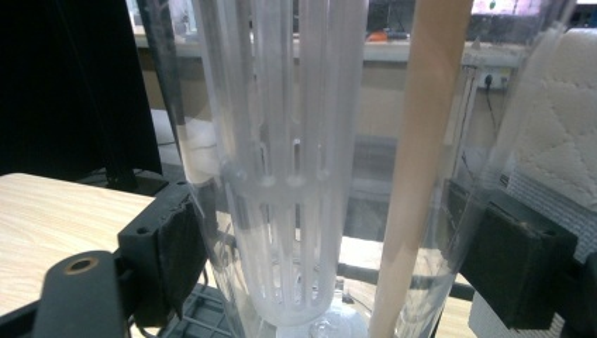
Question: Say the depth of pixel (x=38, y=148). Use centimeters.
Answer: 106.2

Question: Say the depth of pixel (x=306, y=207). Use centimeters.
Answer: 6.8

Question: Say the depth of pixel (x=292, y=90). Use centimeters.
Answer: 5.8

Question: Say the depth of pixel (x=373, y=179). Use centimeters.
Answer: 6.3

